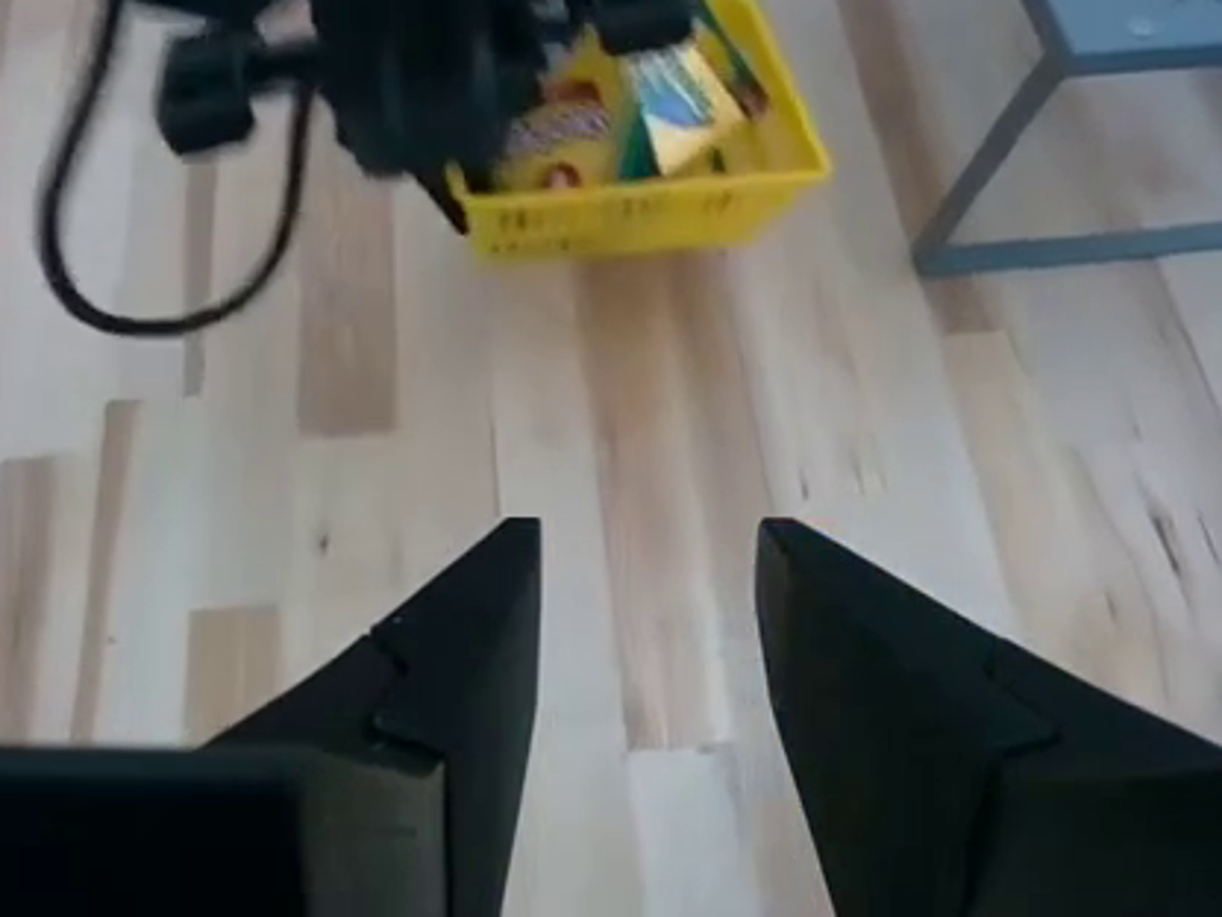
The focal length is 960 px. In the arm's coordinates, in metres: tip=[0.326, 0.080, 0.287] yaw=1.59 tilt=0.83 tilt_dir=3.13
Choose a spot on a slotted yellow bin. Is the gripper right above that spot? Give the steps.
Slotted yellow bin: pixel (644, 154)
Where the gripper would land: (558, 781)
Offset right in the image ≈ 0.032 m
Offset up in the image ≈ 0.237 m
Image right, in the arm's axes = (cos(yaw), sin(yaw)) = (cos(1.59), sin(1.59)) = (-0.019, 1.000)
Image up, in the arm's axes = (-sin(yaw), cos(yaw)) = (-1.000, -0.019)
Move = offset right × image right + offset up × image up = 0.032 × (-0.019, 1.000) + 0.237 × (-1.000, -0.019) = (-0.238, 0.027) m
Target = tip + move = (0.326, 0.080) + (-0.238, 0.027) = (0.088, 0.107) m
Length of the move = √((-0.238)² + 0.027²) = 0.240 m
Lined up (within 0.02 m)? 0.240 ≥ 0.02, so no
